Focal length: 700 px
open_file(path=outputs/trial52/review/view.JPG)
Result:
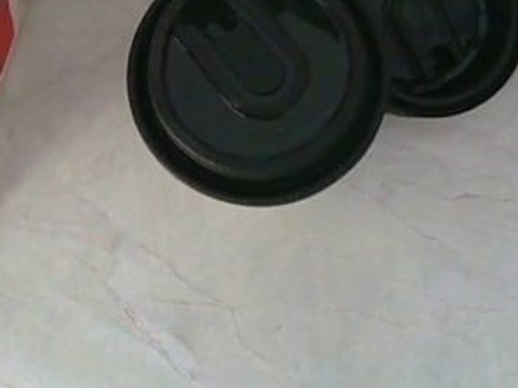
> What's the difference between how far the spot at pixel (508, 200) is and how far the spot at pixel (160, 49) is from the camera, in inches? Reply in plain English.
About 4.4 in further away.
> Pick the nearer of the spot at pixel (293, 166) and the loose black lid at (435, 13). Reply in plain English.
The spot at pixel (293, 166), by the look of it.
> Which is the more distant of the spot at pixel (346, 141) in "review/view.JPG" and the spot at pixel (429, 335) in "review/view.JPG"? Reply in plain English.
The farther one is the spot at pixel (429, 335) in "review/view.JPG".
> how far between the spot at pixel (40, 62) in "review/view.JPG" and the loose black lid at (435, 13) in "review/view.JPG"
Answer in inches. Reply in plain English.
It's about 7.8 in.
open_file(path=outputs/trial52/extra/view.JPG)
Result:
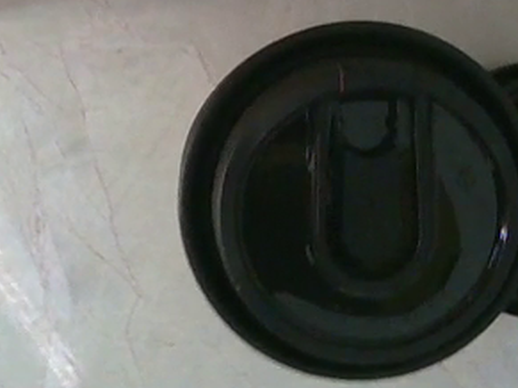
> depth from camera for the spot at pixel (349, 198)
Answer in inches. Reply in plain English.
Roughly 6.2 in.
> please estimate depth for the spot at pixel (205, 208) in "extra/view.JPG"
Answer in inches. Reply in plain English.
Around 6.7 in.
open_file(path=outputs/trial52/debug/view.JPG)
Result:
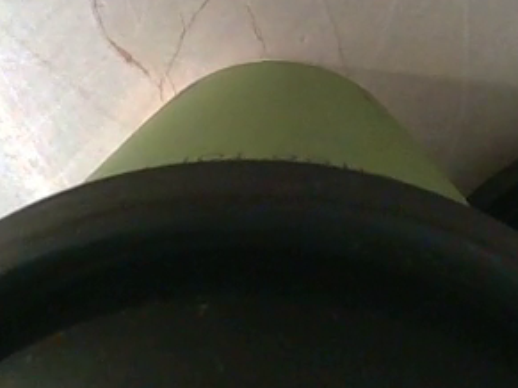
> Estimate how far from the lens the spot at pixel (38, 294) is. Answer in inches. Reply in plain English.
Looks like 2.3 in.
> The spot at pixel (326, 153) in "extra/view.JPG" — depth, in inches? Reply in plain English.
It's 6.1 in away.
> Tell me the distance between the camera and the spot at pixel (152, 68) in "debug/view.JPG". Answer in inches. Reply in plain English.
6.4 in.
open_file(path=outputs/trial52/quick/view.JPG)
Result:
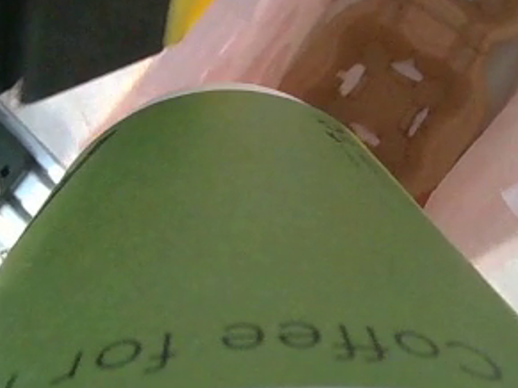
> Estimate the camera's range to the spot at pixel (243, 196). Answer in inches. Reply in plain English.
Roughly 3.2 in.
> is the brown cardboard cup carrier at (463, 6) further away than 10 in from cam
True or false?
true
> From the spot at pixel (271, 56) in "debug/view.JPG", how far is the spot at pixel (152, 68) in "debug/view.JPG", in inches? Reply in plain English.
It comes to 1.1 in.
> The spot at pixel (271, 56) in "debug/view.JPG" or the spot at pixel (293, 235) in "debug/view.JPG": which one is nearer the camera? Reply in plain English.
The spot at pixel (293, 235) in "debug/view.JPG".
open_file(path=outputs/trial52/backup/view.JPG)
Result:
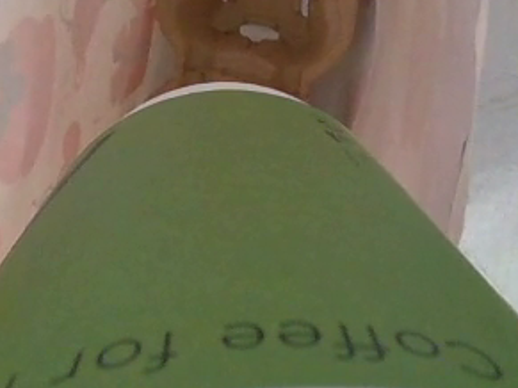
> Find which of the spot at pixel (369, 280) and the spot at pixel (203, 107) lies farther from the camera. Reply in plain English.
The farther one is the spot at pixel (203, 107).
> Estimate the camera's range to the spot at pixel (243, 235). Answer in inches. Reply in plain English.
Depth: 2.9 in.
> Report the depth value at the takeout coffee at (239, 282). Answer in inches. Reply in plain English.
2.6 in.
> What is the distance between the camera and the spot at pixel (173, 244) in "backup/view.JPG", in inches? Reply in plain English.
Around 2.9 in.
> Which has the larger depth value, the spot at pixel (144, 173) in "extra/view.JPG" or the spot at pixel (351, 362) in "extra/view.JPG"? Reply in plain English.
the spot at pixel (144, 173) in "extra/view.JPG"
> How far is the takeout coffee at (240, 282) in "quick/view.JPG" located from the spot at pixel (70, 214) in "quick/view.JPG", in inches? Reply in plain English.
That's roughly 1.3 in.
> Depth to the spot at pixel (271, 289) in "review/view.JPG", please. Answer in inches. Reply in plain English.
Approximately 13.4 in.
